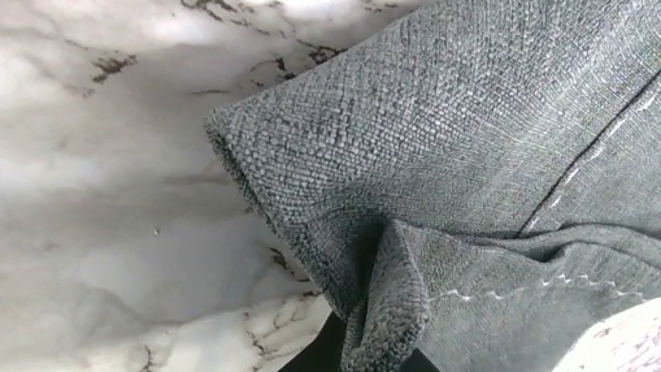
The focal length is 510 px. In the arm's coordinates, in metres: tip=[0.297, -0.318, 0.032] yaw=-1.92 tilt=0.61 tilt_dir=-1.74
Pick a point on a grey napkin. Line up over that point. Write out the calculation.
Grey napkin: pixel (525, 161)
Spot straight below the gripper: (347, 282)
Offset right in the image ≈ 0.061 m
Offset up in the image ≈ 0.026 m
Image right, in the arm's axes = (cos(yaw), sin(yaw)) = (cos(-1.92), sin(-1.92)) = (-0.342, -0.940)
Image up, in the arm's axes = (-sin(yaw), cos(yaw)) = (0.940, -0.342)
Move = offset right × image right + offset up × image up = 0.061 × (-0.342, -0.940) + 0.026 × (0.940, -0.342) = (0.004, -0.066) m
New position = tip + move = (0.297, -0.318) + (0.004, -0.066) = (0.301, -0.384) m
Length of the move = √(0.004² + (-0.066)²) = 0.066 m
Lined up before the move (within 0.02 m)? 0.066 ≥ 0.02, so no
